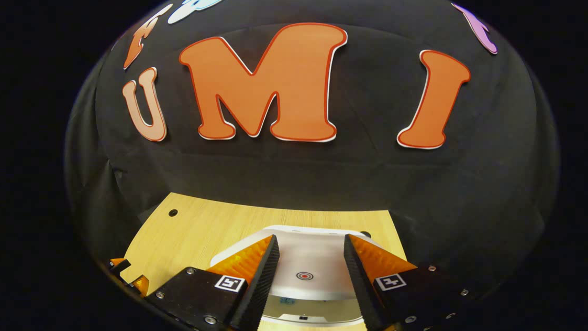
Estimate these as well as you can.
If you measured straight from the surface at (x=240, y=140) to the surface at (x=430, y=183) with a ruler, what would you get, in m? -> 0.581
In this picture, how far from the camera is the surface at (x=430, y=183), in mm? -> 405
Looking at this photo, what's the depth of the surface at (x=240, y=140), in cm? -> 39.0
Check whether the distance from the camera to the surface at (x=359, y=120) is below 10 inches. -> No
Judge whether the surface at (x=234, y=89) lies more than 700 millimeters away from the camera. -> No
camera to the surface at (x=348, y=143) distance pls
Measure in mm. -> 356
